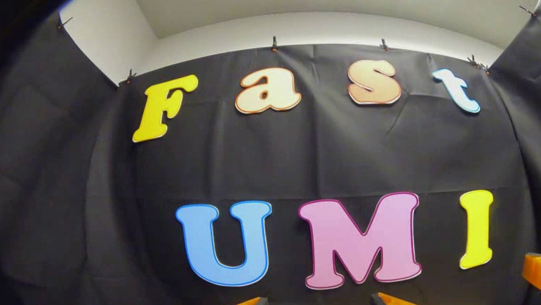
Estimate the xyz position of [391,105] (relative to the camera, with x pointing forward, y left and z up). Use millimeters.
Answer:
(655, -390, 193)

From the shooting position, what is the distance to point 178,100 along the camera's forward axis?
866 mm

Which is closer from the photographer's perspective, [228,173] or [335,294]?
[335,294]

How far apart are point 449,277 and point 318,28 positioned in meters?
1.319

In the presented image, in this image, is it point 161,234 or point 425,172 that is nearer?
point 425,172

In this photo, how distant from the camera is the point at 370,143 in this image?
2.052ft

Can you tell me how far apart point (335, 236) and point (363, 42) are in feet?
3.152

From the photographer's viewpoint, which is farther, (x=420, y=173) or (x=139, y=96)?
(x=139, y=96)

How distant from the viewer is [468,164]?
0.512 m

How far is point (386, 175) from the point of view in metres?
0.580

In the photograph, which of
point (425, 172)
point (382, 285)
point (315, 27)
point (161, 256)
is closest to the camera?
point (382, 285)

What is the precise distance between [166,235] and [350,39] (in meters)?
1.216

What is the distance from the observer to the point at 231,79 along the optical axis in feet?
2.754

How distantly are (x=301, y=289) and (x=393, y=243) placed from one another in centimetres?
31.9

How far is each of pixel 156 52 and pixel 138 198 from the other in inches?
40.58

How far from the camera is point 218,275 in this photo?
0.612 meters

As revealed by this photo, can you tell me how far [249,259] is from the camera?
604 mm

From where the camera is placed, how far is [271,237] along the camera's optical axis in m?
0.611

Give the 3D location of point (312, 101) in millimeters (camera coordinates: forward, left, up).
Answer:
(715, -131, 193)

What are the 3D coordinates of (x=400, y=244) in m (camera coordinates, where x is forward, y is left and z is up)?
(0.500, -0.360, -0.289)

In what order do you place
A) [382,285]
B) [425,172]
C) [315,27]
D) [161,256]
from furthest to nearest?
1. [315,27]
2. [161,256]
3. [425,172]
4. [382,285]

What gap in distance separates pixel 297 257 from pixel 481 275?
2.121 feet

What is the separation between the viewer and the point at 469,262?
40.6cm
